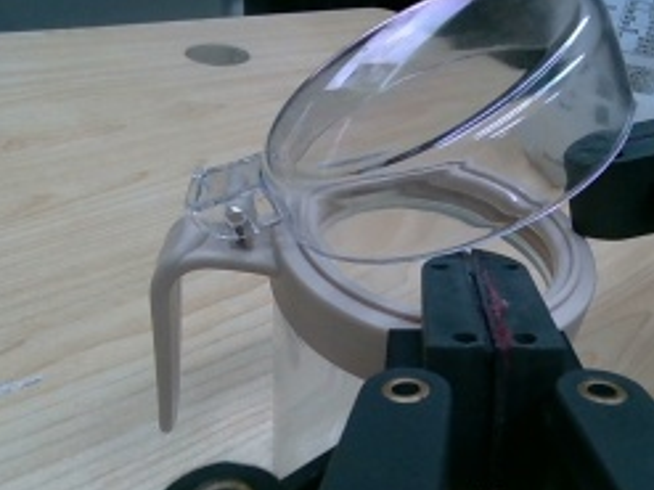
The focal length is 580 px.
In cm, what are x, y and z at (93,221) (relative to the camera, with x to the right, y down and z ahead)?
(-10.8, -1.1, 29.0)

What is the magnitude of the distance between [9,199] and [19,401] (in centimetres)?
12.8

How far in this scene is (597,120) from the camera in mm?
108

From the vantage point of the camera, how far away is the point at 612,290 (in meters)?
0.274

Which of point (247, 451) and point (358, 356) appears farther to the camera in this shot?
point (247, 451)

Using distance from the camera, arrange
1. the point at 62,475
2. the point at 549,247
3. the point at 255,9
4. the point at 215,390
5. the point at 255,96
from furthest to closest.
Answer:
the point at 255,9, the point at 255,96, the point at 215,390, the point at 62,475, the point at 549,247

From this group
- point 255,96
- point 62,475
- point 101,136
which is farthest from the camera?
point 255,96

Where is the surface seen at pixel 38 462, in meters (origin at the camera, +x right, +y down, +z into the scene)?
(-0.087, 0.067, 0.188)

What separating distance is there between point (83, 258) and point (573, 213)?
0.698 feet

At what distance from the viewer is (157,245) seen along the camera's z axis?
0.279 meters

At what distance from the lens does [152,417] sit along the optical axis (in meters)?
0.203

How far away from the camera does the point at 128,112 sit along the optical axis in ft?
1.262

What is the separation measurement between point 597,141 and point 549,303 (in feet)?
0.111

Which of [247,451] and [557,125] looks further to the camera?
[247,451]

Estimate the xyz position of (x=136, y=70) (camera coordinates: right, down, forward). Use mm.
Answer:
(-133, -124, 439)

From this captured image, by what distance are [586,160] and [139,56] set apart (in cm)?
41.8

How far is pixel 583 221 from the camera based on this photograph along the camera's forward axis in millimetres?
134

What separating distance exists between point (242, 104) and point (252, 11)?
149.1 cm

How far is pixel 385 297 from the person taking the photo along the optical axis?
0.348 ft

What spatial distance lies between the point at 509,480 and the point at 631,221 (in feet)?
0.288

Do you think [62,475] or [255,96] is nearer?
[62,475]

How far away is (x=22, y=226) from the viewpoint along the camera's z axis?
0.283 meters

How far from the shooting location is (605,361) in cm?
23.2
